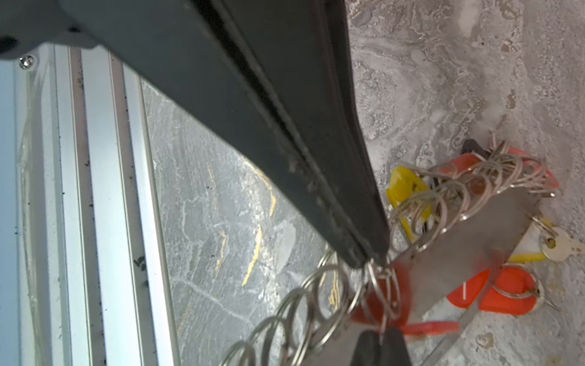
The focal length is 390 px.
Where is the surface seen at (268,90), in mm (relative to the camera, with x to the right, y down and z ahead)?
(-4, -17, 79)

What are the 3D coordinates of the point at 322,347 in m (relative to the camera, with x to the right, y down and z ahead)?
(0.009, 0.037, 0.104)

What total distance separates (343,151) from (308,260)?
0.532 ft

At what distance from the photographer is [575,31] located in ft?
0.674

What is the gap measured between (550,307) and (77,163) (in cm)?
30.2

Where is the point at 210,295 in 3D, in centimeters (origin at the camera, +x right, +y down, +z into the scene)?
(-4.3, 5.9, 25.4)

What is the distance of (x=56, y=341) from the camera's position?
0.912ft

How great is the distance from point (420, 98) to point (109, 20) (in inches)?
7.62

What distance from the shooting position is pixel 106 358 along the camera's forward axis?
0.879ft

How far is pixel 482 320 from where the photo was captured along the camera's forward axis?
0.202 meters

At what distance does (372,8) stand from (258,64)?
0.682 ft

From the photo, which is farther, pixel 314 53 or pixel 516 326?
pixel 516 326

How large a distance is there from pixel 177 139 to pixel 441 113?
0.564 feet

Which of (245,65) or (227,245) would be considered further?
(227,245)

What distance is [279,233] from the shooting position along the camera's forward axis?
0.246 m

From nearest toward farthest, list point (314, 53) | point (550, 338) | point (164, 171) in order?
point (314, 53) < point (550, 338) < point (164, 171)

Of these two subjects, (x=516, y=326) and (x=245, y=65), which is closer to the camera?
(x=245, y=65)

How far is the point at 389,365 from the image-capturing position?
3.24 inches

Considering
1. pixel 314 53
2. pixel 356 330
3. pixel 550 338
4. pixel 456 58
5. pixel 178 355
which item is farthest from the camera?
pixel 178 355

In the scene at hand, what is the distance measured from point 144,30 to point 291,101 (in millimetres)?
28

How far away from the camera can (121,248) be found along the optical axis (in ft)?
0.914

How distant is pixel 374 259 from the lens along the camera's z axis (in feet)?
0.317

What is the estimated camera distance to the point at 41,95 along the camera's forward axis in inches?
12.49
